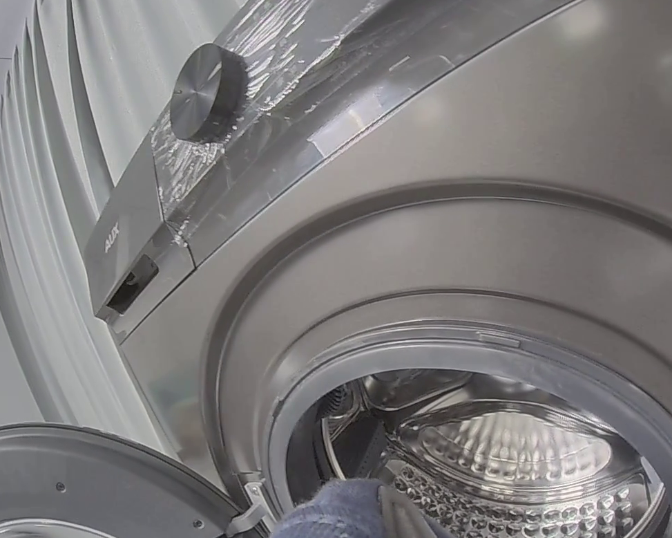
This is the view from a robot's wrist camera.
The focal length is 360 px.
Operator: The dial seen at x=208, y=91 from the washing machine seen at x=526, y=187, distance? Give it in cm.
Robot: 17.1
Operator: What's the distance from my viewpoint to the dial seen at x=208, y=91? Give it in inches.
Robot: 7.4
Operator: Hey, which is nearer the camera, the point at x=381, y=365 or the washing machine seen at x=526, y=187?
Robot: washing machine seen at x=526, y=187
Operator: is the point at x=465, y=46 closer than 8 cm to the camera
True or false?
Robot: False.
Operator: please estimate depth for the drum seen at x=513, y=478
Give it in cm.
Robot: 44.2
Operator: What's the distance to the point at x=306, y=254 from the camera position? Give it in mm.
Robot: 204
